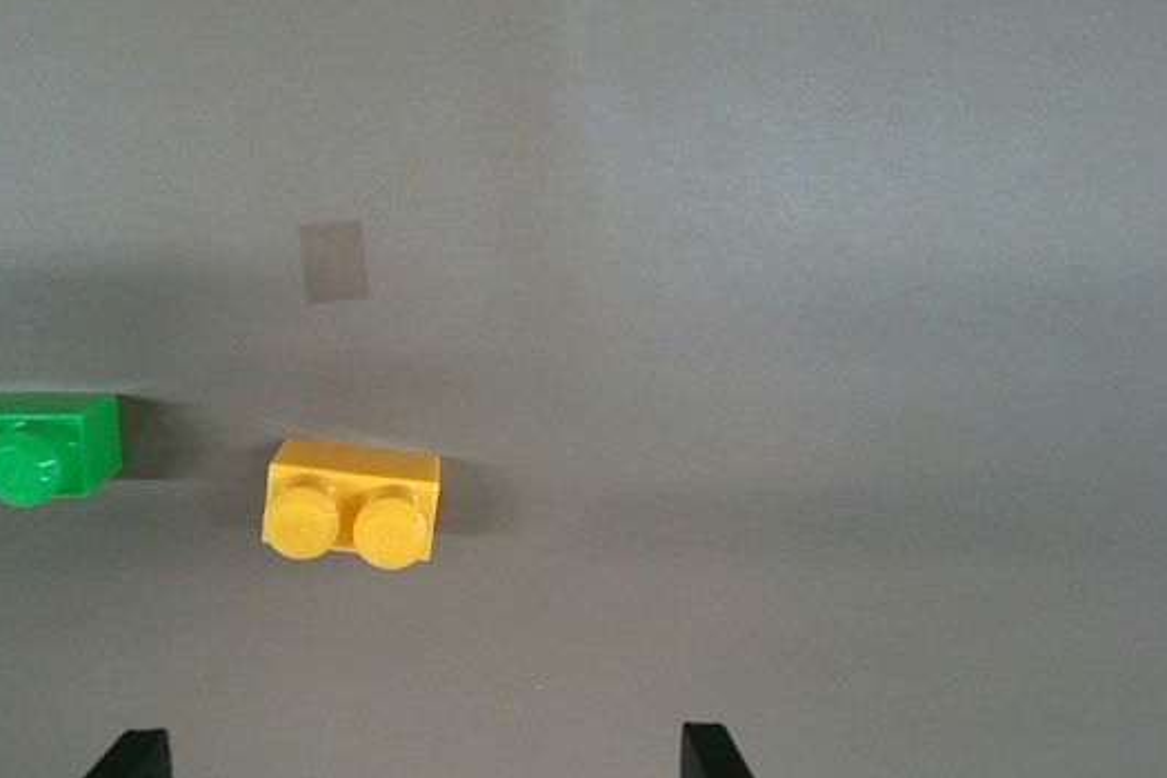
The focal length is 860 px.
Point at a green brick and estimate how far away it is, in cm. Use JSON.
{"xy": [25, 450], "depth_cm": 28.2}
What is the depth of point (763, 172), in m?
0.334
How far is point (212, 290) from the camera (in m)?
0.329
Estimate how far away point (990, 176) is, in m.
0.341
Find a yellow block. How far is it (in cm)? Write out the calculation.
Position in the image: (336, 496)
Endpoints: (268, 495), (433, 514)
Size in pixels = √((433 - 268)² + (514 - 495)²) = 166 px
Actual size ≈ 5.9 cm
Distance from the camera = focal length × actual size / size in pixels = 860 × 5.9 / 166 = 30.6 cm
